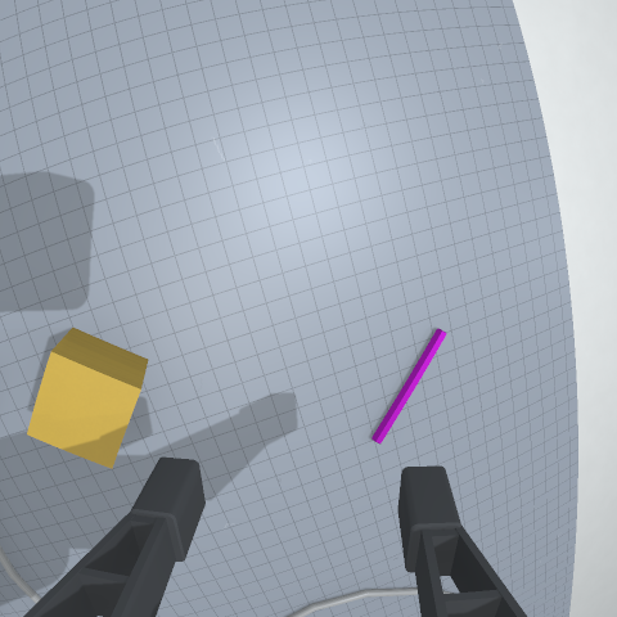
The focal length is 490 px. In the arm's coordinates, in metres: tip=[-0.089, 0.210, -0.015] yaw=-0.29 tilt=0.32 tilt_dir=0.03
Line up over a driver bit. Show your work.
Driver bit: at (409, 386)
Spot straight below the gripper: (257, 386)
Offset right in the image ~ 0.062 m
Offset up in the image ~ -0.004 m
Image right, in the arm's axes = (cos(yaw), sin(yaw)) = (cos(-0.29), sin(-0.29)) = (0.958, -0.286)
Image up, in the arm's axes = (-sin(yaw), cos(yaw)) = (0.286, 0.958)
Move = offset right * image right + offset up * image up = 0.062 * (0.958, -0.286) + (-0.004) * (0.286, 0.958) = (0.058, -0.022) m
Goal = tip + move = (-0.089, 0.210) + (0.058, -0.022) = (-0.031, 0.188) m
Length of the move = sqrt(0.058**2 + (-0.022)**2) = 0.062 m
Lined up to begin with (within 0.02 m)? 0.062 >= 0.02, so no
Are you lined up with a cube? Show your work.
Cube: at (88, 397)
Spot straight below the gripper: (257, 386)
Offset right in the image ~ -0.059 m
Offset up in the image ~ 0.012 m, ignoring height (the point only appears below the landing spot because of the viewpoint)
Image right, in the arm's axes = (cos(yaw), sin(yaw)) = (cos(-0.29), sin(-0.29)) = (0.958, -0.286)
Image up, in the arm's axes = (-sin(yaw), cos(yaw)) = (0.286, 0.958)
Move = offset right * image right + offset up * image up = -0.059 * (0.958, -0.286) + 0.012 * (0.286, 0.958) = (-0.053, 0.028) m
Goal = tip + move = (-0.089, 0.210) + (-0.053, 0.028) = (-0.142, 0.238) m
Length of the move = sqrt((-0.053)**2 + 0.028**2) = 0.060 m
Lined up (within 0.02 m)? 0.060 >= 0.02, so no
